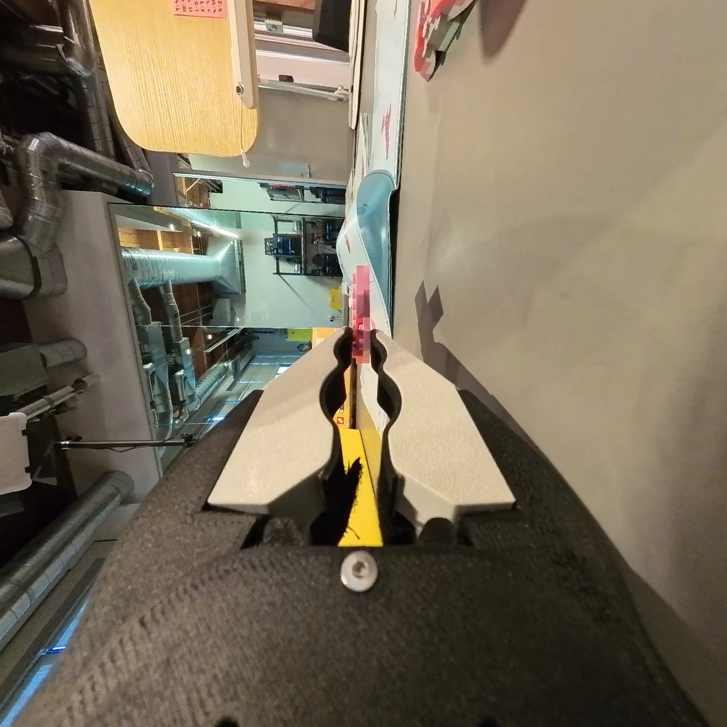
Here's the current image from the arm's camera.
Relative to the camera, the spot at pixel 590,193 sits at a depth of 0.06 metres.
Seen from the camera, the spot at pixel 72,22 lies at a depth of 2.20 metres.
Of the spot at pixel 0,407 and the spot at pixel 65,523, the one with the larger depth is the spot at pixel 65,523.
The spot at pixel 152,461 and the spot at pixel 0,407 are 2.82 metres apart.
